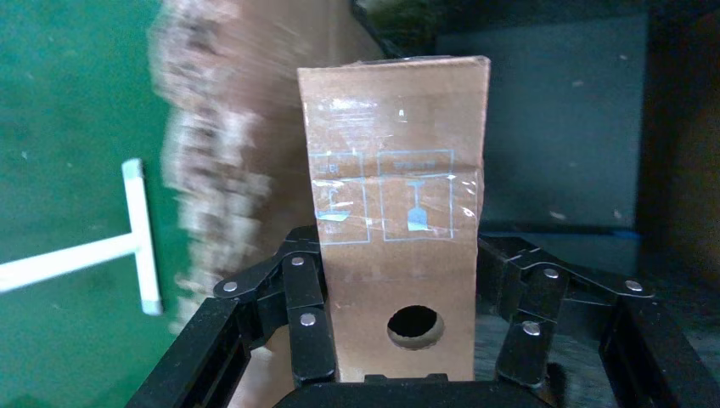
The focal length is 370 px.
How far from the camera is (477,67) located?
105 millimetres

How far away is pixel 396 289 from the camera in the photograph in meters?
0.13

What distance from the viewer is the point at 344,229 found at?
12.4cm

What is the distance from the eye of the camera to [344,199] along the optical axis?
0.12 meters

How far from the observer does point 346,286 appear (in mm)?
132

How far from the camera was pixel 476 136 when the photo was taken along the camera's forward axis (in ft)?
0.37

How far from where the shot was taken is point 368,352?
0.462ft

